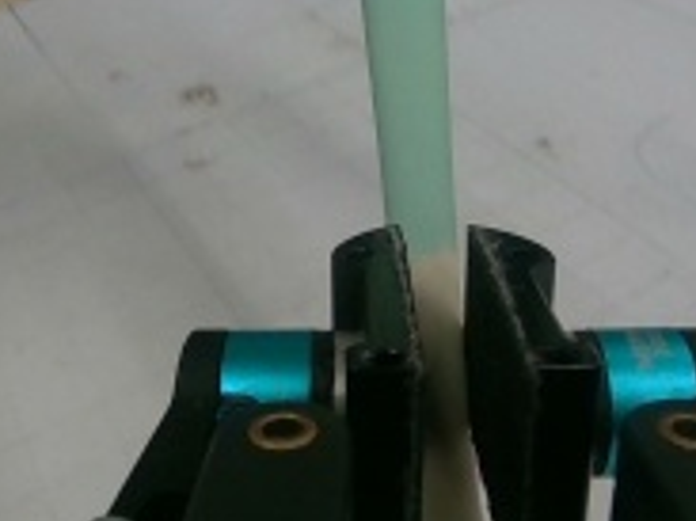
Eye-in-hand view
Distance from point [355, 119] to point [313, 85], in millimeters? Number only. 38
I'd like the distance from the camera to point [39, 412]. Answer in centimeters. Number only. 24.5
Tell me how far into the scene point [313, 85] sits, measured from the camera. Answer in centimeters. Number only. 37.2
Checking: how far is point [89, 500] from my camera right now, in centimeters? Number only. 21.8
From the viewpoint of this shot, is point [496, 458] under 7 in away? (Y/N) Y
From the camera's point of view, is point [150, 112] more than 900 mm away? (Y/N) N
